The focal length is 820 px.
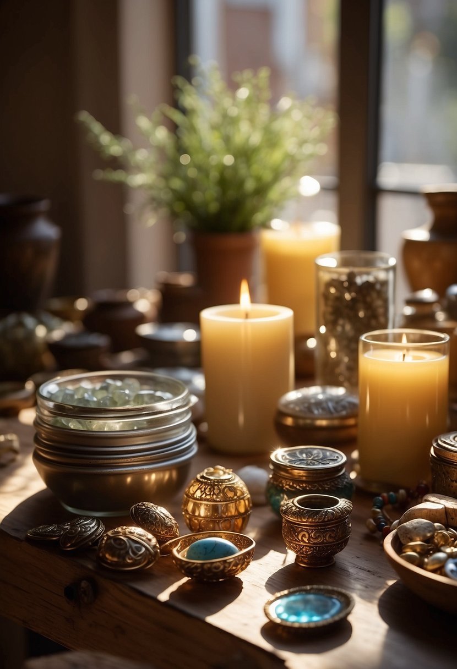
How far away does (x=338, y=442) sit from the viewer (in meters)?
0.93

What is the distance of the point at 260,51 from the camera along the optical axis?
2123mm

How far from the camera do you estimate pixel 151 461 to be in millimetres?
816

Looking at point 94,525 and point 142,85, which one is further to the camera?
point 142,85

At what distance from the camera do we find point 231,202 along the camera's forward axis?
4.73 ft

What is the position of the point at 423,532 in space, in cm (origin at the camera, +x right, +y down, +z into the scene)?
(16, 16, 66)

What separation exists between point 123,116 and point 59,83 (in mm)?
173

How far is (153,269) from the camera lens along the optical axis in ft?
6.75

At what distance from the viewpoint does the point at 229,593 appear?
684 millimetres

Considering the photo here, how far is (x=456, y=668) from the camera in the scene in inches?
22.5

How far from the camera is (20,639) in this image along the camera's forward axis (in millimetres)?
1425

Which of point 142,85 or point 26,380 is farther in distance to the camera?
point 142,85

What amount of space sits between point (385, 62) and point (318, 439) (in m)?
0.89

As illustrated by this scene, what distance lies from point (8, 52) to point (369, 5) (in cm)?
93

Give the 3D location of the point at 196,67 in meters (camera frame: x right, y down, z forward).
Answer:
(-0.07, -0.62, 1.90)

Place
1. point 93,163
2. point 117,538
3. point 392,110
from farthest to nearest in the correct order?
point 93,163 → point 392,110 → point 117,538

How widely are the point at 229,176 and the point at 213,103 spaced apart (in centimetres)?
63

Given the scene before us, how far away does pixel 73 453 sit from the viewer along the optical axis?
0.81m

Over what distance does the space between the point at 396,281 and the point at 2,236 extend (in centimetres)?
72

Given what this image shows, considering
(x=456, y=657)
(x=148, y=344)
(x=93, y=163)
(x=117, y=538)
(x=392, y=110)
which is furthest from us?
(x=93, y=163)

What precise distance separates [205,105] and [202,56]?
1.44 feet

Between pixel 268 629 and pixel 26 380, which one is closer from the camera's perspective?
pixel 268 629

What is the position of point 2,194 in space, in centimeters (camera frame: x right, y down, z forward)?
(-56, -35, 201)
